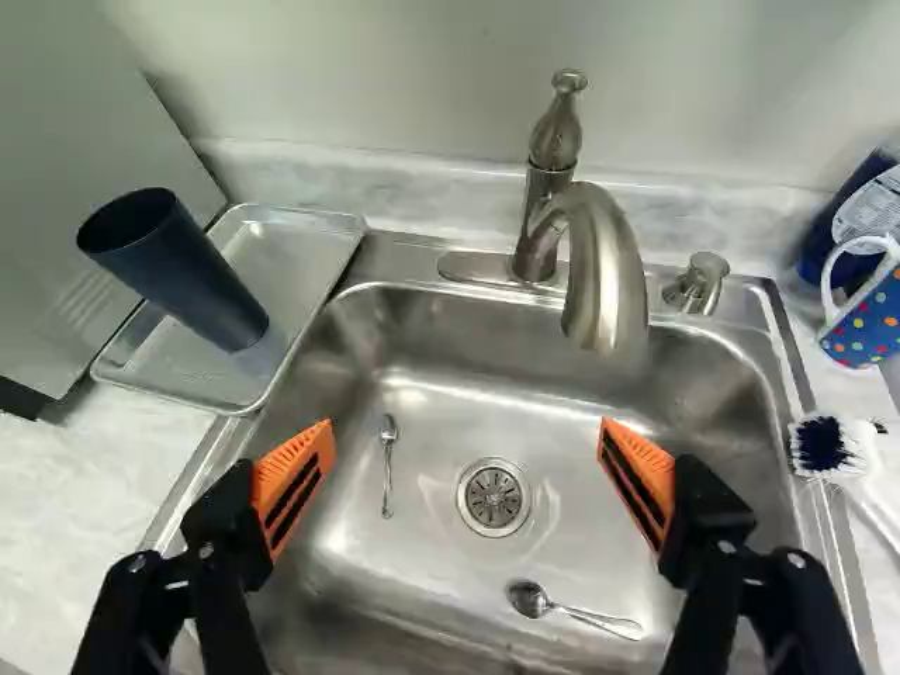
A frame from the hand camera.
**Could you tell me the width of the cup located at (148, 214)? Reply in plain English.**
The cup located at (148, 214) is approximately 0.081 m in width.

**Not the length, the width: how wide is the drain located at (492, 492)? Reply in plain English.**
A gripper closing on the drain located at (492, 492) needs an opening of about 0.110 m.

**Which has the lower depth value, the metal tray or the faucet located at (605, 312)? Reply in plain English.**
In the depth comparison of the metal tray and the faucet located at (605, 312), the closer one is the faucet.

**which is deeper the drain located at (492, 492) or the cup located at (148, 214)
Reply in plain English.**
Checking the drain located at (492, 492) against the cup located at (148, 214), the farther from the camera turns out to be the drain.

